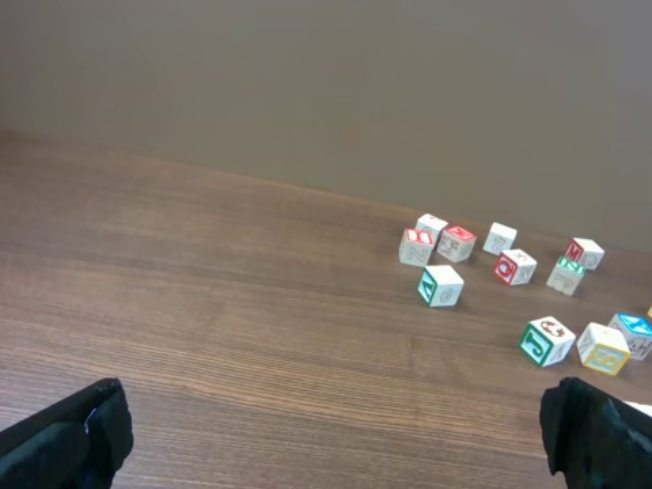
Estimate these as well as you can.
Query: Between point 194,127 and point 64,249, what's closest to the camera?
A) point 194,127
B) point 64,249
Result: B
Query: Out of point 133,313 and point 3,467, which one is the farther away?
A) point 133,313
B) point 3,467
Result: A
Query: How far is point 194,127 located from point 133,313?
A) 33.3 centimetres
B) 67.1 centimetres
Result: A
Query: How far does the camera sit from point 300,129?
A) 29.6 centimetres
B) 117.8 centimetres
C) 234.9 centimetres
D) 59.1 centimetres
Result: D
